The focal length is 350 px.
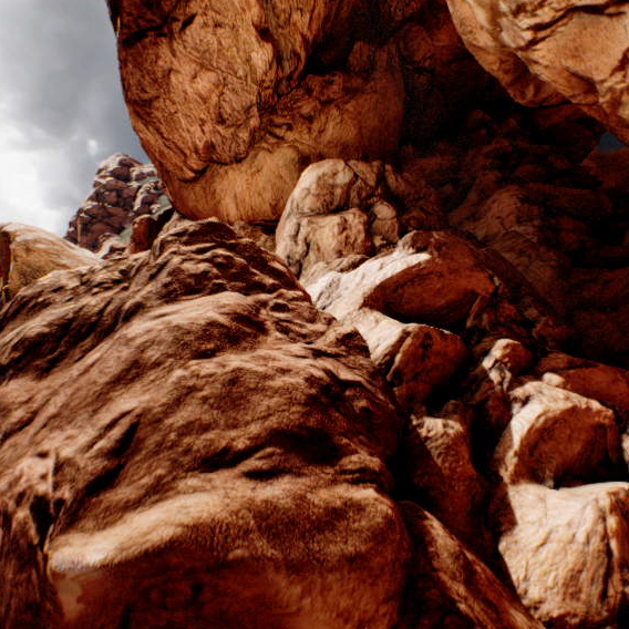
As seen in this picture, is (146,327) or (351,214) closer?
(146,327)

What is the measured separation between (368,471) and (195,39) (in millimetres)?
27304

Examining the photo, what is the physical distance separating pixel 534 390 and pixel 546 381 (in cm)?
69

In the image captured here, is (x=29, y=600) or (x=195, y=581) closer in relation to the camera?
(x=195, y=581)

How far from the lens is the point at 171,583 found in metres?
6.18

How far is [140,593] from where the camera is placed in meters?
6.24

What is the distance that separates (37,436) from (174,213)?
37448 millimetres

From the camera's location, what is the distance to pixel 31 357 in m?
12.3

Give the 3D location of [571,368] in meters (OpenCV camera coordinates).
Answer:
(8.55, 1.77, 11.53)

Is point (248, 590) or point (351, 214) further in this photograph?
point (351, 214)

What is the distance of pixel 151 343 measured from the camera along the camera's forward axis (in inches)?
406

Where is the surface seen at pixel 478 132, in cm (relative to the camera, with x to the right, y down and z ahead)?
(1698, -1881, 3542)

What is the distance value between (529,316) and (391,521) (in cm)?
1174

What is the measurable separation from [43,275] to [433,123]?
35863mm

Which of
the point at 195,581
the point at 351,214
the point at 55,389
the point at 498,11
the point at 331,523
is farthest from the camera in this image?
the point at 351,214

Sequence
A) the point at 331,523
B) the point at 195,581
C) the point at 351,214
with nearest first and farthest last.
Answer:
the point at 195,581 < the point at 331,523 < the point at 351,214

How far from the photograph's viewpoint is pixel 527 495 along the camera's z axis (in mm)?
9558

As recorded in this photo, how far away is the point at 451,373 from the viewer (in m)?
12.4

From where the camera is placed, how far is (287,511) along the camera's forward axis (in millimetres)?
6972

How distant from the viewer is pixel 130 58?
2511cm

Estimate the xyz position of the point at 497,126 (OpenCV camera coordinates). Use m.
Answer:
(19.16, -19.62, 35.79)

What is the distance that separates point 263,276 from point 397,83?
89.9 feet

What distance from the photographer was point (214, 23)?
21749 mm
